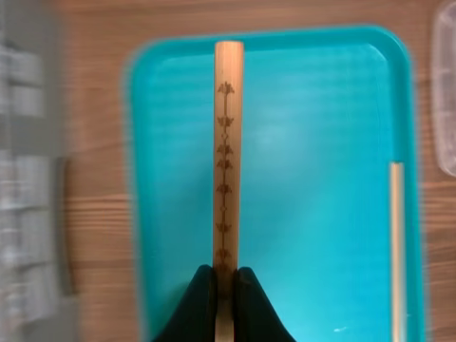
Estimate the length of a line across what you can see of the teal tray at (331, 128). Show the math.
Real span ≈ 30.1 cm
Opposite edges: (135, 198), (417, 182)
Apparent span = √((417 - 135)² + (198 - 182)²) = 282 px
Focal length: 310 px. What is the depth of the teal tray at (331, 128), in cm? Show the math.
Depth = focal length × real span / apparent span = 310 × 30.1 / 282 = 33.1 cm
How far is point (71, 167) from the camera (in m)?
0.342
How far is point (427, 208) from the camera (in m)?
0.339
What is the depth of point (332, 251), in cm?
33.9
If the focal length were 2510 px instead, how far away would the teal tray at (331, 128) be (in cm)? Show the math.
Depth = focal length × real span / apparent span = 2510 × 30.1 / 282 = 267.9 cm
